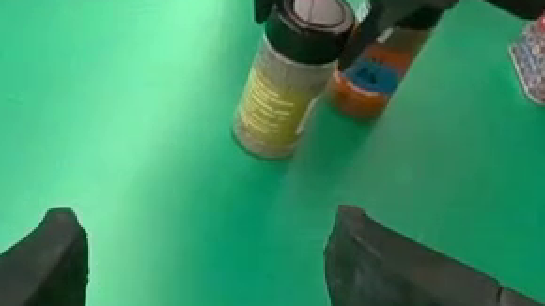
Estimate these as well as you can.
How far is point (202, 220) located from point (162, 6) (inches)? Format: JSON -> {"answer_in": 7.6}
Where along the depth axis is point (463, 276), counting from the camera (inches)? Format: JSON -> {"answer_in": 3.3}
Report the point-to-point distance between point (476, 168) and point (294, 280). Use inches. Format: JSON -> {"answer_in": 6.5}
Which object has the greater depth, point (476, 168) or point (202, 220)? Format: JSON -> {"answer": "point (476, 168)"}
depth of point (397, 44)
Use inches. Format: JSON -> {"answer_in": 15.2}
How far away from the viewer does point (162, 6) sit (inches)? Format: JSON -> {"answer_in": 18.3}
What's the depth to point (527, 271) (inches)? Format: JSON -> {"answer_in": 15.8}
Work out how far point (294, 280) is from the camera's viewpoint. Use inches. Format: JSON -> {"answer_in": 13.8}
